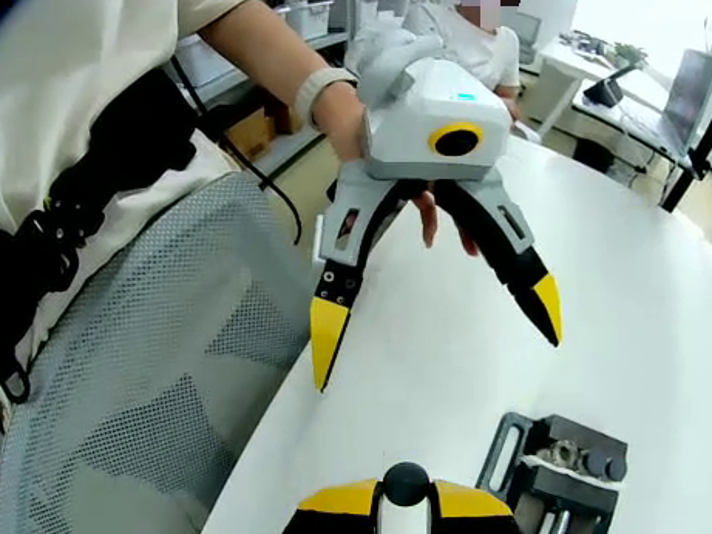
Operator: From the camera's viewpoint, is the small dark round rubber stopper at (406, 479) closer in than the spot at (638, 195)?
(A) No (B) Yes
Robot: (B)
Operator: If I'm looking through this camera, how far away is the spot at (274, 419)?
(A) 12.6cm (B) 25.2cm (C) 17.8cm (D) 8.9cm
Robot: (B)
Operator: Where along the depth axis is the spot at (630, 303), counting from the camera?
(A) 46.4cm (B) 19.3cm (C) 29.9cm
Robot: (C)
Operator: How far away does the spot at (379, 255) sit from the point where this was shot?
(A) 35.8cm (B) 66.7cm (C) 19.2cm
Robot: (A)
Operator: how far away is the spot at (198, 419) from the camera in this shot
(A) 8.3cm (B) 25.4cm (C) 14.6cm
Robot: (B)
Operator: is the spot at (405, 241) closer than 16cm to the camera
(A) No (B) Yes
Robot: (A)
